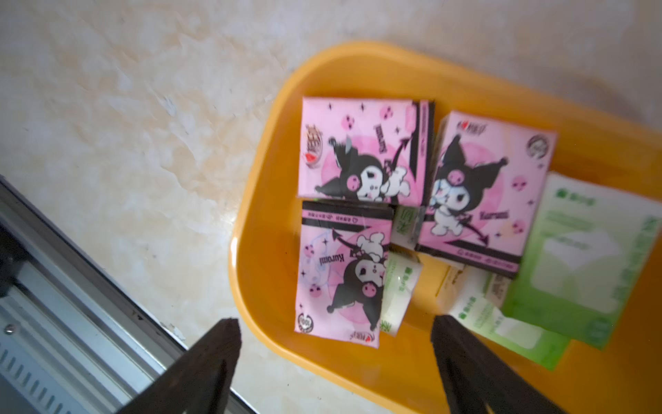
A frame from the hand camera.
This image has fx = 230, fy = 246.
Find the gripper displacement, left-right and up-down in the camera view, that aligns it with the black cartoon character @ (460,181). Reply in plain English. To line the gripper up with the black cartoon character @ (460,181), it should move 66 mm right and 44 mm up.
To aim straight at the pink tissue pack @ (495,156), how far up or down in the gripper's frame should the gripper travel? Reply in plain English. Aligning the fingers with the pink tissue pack @ (495,156), as seen in the wrist camera, takes a vertical move of 56 mm up.
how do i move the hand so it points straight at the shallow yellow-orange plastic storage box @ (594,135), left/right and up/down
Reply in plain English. To line the gripper up with the shallow yellow-orange plastic storage box @ (594,135), it should move 128 mm right and 65 mm up.
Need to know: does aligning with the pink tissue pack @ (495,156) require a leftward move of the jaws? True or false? False.
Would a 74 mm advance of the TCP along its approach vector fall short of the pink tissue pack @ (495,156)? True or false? False.
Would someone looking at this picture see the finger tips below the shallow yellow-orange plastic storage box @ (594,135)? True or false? True.
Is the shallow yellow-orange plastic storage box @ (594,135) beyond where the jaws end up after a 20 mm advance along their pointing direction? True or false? True.
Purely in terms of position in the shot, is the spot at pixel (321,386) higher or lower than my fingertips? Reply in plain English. The spot at pixel (321,386) is lower in the shot.
